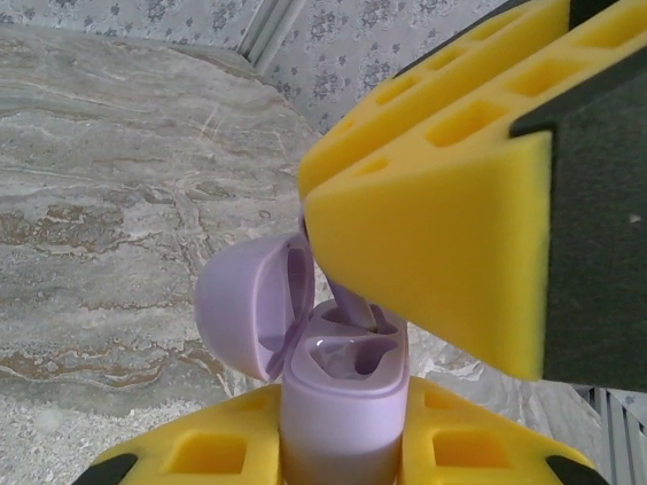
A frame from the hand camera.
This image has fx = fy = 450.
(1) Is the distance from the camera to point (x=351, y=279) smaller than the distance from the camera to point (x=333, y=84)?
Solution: yes
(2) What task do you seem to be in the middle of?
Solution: I seem to be putting an earbud into its open case or taking it out.
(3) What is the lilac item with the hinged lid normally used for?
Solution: Storing and charging wireless earbuds.
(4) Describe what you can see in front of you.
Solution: Yellow gripper fingers with dark parts surround a small lilac case with its lid open, and one finger reaches in from the upper right over the case. Behind it is a grey and beige marbled surface. In the background there is pale wallpaper with a grey floral pattern.
